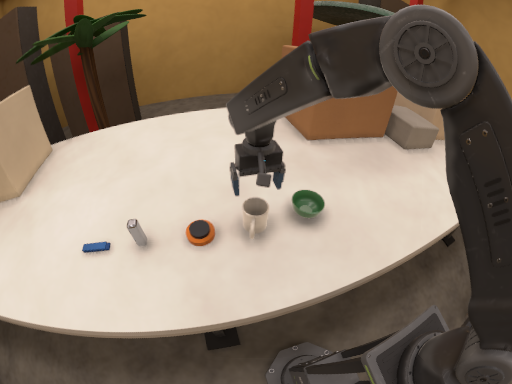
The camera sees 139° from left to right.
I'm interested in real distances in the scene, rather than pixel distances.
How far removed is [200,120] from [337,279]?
1.036 meters

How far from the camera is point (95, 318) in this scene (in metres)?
0.341

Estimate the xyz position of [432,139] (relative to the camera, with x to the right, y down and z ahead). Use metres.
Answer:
(1.162, -0.346, 1.024)

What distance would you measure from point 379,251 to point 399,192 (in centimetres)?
34.5

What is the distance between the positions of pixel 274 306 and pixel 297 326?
797 millimetres

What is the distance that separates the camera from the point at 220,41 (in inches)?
127.29

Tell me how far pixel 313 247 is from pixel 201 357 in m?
0.903

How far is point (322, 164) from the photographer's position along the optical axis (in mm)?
833

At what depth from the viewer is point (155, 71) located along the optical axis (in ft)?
10.683

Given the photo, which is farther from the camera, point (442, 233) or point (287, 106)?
point (442, 233)

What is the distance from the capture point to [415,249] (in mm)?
522

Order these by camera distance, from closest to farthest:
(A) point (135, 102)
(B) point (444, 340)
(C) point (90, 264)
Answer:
1. (B) point (444, 340)
2. (C) point (90, 264)
3. (A) point (135, 102)

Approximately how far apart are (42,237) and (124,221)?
38.0 cm

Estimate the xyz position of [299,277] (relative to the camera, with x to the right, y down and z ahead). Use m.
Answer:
(0.105, 0.206, 0.475)

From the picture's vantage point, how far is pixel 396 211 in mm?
646

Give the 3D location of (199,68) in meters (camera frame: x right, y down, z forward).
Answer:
(-1.085, -2.371, 3.491)

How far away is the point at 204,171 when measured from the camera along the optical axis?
0.768m

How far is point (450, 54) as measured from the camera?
0.226 ft

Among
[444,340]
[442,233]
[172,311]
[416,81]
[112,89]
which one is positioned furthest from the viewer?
[112,89]

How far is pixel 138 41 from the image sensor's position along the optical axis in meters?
2.748

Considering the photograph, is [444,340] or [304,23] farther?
[304,23]

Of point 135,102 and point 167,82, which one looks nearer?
point 135,102

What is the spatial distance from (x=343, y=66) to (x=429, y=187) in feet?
3.161
